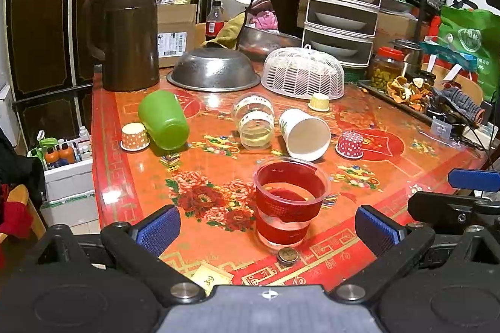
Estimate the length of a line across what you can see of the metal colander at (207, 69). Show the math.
Real size ~ 21.7 cm
Edges: (173, 69), (254, 69)
Size in the image = 254 - 173 = 81 px
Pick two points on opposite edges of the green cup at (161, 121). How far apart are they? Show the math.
Real size ~ 6.3 cm
Edges: (146, 130), (183, 111)
Size in the image = sqrt((183 - 146)**2 + (130 - 111)**2) = 42 px
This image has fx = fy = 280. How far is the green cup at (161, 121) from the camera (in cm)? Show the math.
Depth = focal length * real size / size in the image = 280 * 6.3 / 42 = 42.0 cm
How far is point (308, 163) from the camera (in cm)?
29.6
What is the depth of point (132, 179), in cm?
35.0
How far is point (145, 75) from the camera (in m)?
0.635
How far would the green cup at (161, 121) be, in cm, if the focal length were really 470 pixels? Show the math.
Depth = focal length * real size / size in the image = 470 * 6.3 / 42 = 70.5 cm
